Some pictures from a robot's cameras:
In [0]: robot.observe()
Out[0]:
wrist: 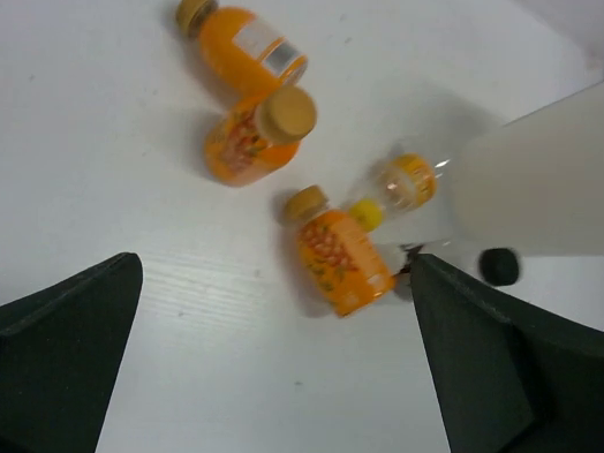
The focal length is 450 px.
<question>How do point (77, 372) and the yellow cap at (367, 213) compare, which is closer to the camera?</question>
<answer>point (77, 372)</answer>
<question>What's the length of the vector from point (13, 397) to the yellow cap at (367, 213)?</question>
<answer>15.1 inches</answer>
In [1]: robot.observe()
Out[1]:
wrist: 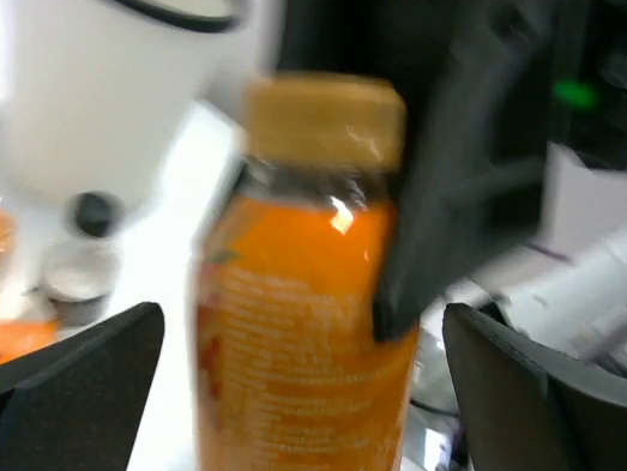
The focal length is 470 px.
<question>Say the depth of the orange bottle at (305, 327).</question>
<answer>4.3 inches</answer>
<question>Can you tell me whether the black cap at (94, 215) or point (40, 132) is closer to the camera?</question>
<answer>the black cap at (94, 215)</answer>
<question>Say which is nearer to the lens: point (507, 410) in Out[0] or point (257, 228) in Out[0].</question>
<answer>point (507, 410) in Out[0]</answer>
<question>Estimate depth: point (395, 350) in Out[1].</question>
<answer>4.6 inches</answer>
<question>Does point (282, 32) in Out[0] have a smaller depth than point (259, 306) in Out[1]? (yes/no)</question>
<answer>no</answer>
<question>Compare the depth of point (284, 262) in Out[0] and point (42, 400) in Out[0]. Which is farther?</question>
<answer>point (284, 262) in Out[0]</answer>
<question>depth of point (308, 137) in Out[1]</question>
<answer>4.6 inches</answer>
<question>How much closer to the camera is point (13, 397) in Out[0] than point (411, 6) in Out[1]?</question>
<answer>2.9 inches</answer>
